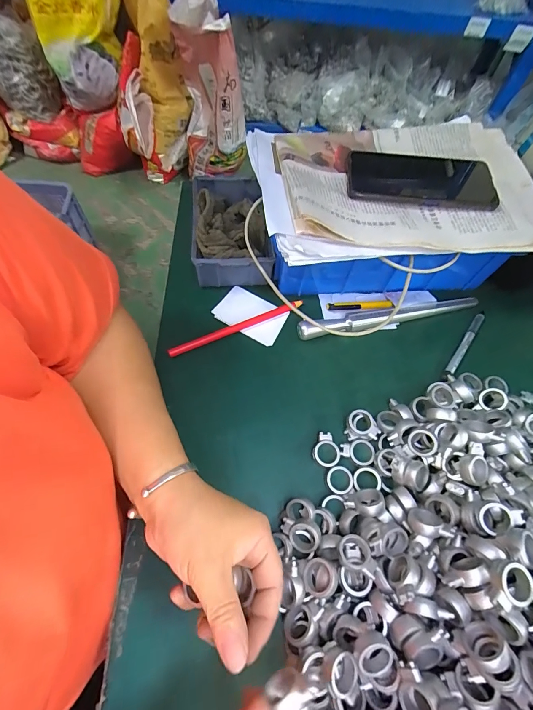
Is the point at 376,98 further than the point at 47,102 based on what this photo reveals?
No

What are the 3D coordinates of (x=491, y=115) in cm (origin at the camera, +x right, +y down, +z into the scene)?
(93.5, -99.5, 137.5)

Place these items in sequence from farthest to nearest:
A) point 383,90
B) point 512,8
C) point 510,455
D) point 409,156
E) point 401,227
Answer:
point 383,90 > point 512,8 > point 409,156 > point 401,227 > point 510,455

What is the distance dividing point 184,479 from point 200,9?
1969 millimetres

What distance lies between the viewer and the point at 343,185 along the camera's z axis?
368 millimetres

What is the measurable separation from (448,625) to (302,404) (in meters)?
0.213

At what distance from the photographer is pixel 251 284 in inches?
16.64

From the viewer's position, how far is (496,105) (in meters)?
1.345

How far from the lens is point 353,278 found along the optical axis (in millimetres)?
395

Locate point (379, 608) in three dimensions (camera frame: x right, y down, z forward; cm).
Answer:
(8.6, 19.5, 25.4)

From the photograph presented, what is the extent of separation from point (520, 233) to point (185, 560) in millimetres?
426

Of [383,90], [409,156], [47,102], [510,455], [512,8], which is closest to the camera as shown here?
[510,455]

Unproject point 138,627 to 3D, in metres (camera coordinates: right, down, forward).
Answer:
(-0.102, 0.217, 0.264)

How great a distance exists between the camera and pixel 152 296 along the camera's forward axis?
4.387 feet

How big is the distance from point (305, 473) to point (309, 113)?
5.873 feet

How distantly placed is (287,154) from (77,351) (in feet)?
0.992

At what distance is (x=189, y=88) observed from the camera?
167.7cm

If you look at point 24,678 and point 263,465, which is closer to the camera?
point 24,678

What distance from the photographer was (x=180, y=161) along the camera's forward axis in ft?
5.526

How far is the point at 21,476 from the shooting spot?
0.170 m

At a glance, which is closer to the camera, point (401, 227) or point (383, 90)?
point (401, 227)

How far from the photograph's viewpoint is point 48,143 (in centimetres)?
194.0

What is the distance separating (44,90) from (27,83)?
0.128 m
